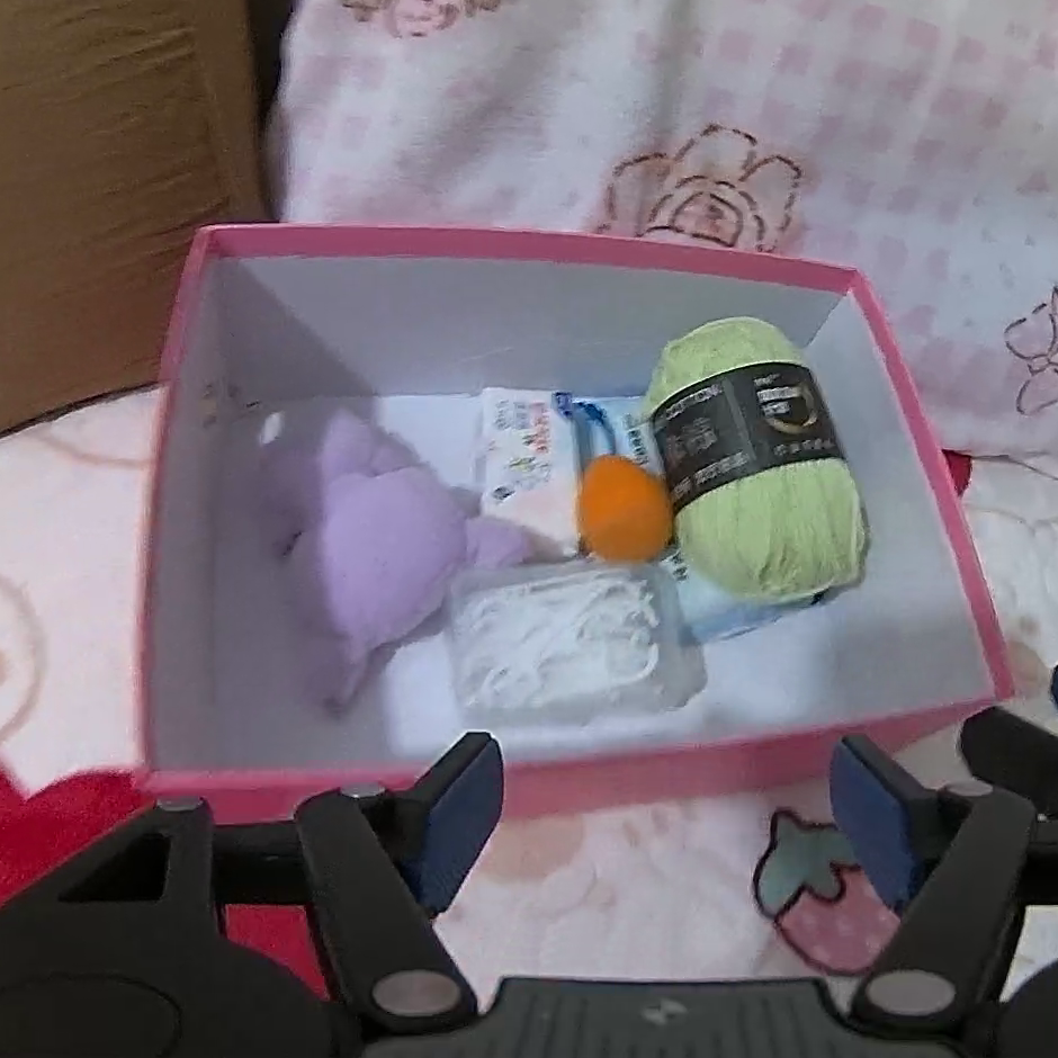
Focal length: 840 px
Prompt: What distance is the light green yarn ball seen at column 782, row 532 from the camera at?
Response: 12.3 inches

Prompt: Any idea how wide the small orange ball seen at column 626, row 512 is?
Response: 1.5 inches

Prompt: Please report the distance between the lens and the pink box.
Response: 13.0 inches

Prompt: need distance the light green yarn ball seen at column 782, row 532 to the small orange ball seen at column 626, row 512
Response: 2.5 inches

